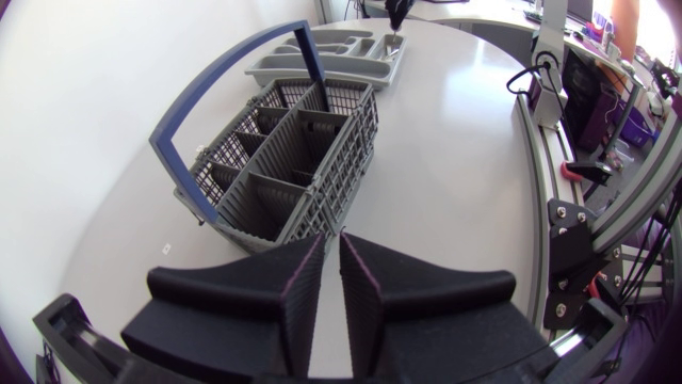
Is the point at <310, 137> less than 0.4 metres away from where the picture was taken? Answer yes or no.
yes
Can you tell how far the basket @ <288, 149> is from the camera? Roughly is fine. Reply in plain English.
The basket @ <288, 149> lies at roughly 0.28 metres from the camera.
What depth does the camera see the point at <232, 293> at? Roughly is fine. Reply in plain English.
From the look of it, the point at <232, 293> is 0.04 metres from the camera.
